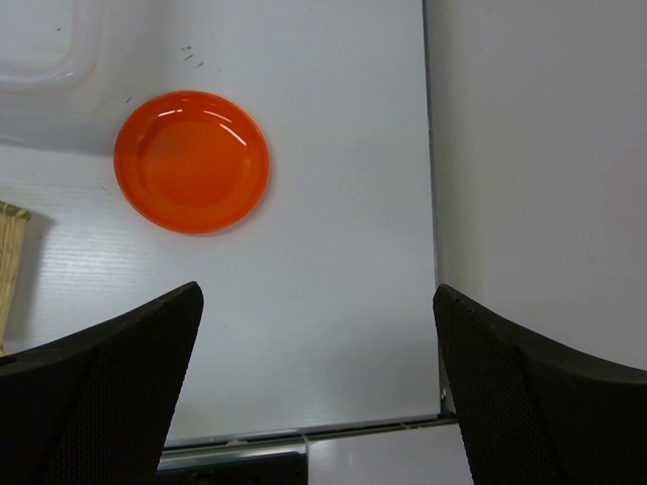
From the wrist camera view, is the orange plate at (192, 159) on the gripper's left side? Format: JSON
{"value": true}
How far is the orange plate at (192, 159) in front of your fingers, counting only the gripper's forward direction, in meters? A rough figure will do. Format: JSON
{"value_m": 0.25}
